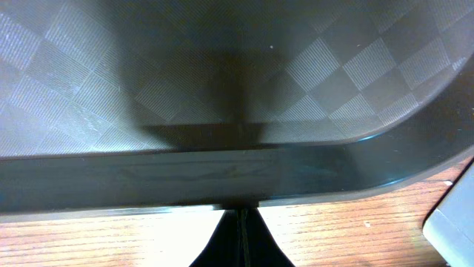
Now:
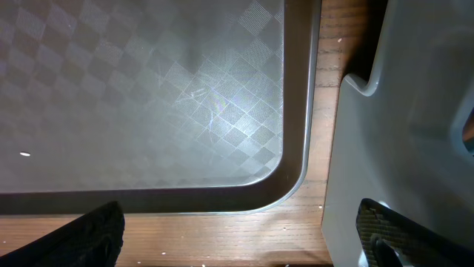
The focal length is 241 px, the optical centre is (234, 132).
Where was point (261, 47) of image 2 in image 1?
out of view
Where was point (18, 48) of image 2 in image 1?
out of view
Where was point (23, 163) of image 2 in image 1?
out of view
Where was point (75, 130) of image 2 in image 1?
out of view
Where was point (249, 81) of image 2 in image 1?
out of view
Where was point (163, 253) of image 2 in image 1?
out of view
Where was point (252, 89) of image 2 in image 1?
out of view
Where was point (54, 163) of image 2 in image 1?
out of view
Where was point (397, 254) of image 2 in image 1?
on the gripper
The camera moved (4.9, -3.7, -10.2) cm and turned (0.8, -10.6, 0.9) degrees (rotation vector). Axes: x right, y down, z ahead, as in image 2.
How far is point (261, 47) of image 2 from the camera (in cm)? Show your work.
Same point in image 1: out of view, so can't triangulate
Depth ~ 12.0 cm
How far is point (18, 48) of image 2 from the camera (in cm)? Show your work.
Same point in image 1: out of view, so can't triangulate
Depth ~ 12.9 cm
